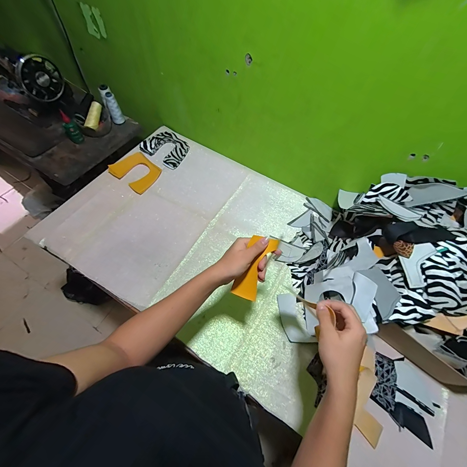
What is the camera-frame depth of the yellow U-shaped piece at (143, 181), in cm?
78.4
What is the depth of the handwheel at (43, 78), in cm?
77.1
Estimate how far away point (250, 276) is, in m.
0.41
